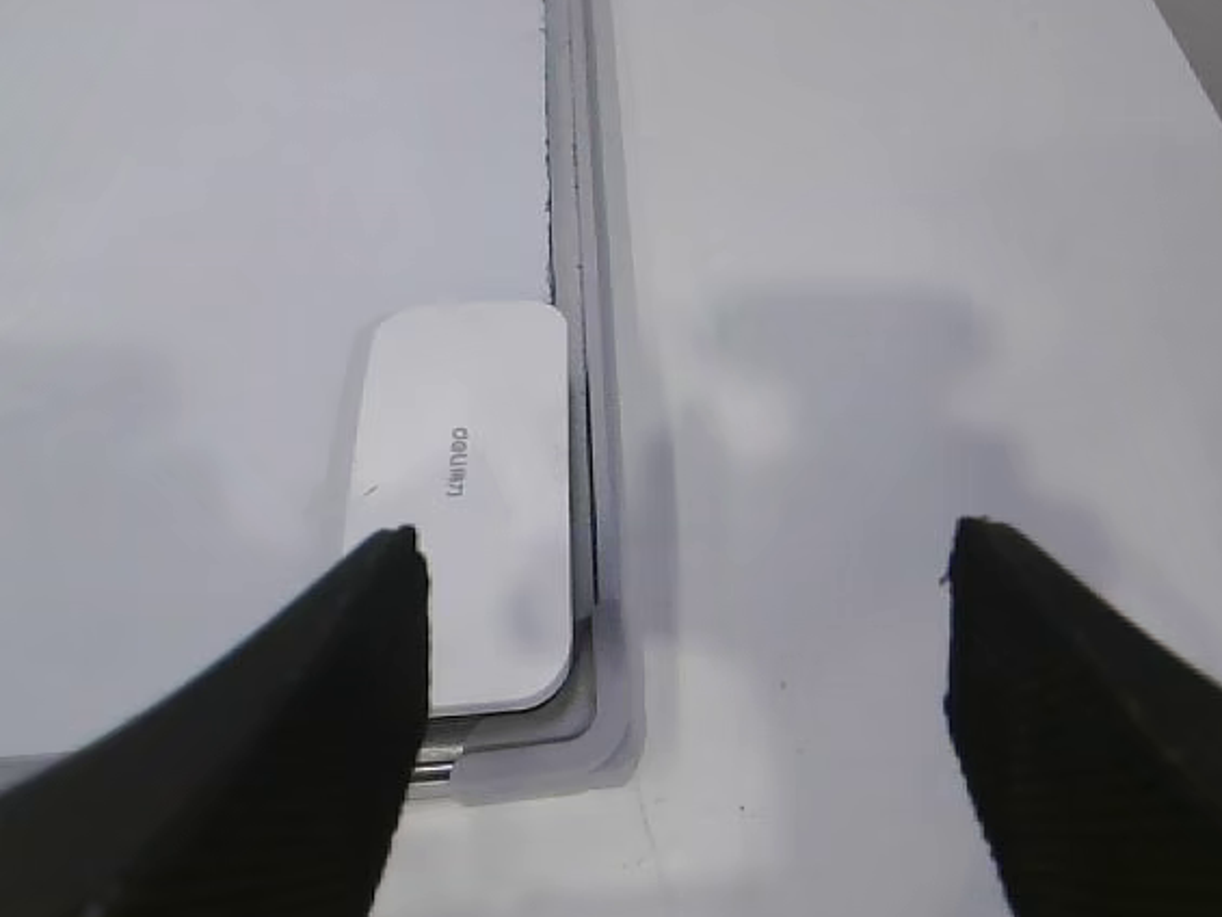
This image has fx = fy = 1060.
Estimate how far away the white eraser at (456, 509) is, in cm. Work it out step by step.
Physical size ~ 6.0 cm
Edge pixels: (346, 511), (567, 507)
Size in the image = sqrt((567 - 346)**2 + (511 - 507)**2) = 221 px
Distance from the camera = focal length * physical size / size in the image = 1060 * 6.0 / 221 = 28.8 cm
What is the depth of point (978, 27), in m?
0.52
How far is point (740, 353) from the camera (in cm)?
38.7
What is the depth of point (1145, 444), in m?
0.37
